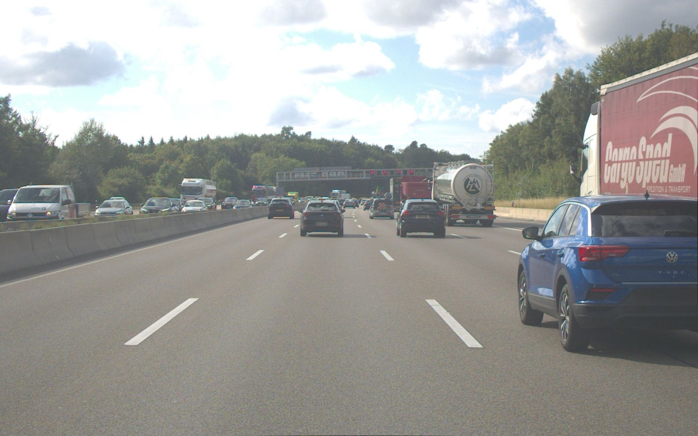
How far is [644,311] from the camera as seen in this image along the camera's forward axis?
1027 cm

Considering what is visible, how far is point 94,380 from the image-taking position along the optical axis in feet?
33.7

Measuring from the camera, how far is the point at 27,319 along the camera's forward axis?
15.3 m

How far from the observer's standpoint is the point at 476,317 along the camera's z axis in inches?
618

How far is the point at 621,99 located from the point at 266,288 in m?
11.1

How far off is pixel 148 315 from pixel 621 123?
15397 millimetres

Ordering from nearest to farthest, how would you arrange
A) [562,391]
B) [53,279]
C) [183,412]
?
[183,412], [562,391], [53,279]

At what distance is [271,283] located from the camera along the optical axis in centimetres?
2190

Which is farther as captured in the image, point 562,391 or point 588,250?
point 588,250

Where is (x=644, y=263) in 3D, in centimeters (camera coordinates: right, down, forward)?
(249, 42, 1041)

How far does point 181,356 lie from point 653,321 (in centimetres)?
444

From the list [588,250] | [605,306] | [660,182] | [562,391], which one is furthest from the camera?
[660,182]

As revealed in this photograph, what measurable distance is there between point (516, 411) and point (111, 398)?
2.99 meters

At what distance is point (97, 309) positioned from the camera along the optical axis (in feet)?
54.6

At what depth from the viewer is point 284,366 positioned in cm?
1123

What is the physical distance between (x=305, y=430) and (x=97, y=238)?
25.8 meters

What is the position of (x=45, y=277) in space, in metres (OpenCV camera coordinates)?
(-5.61, 1.18, 23.18)

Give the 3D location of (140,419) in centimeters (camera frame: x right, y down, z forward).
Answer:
(-140, 139, 846)

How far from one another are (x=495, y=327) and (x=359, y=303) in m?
3.40

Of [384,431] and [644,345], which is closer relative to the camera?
[384,431]

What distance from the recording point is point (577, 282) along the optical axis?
12.1 m

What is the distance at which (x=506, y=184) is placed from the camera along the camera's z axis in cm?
6672

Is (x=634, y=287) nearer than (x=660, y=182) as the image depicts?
Yes
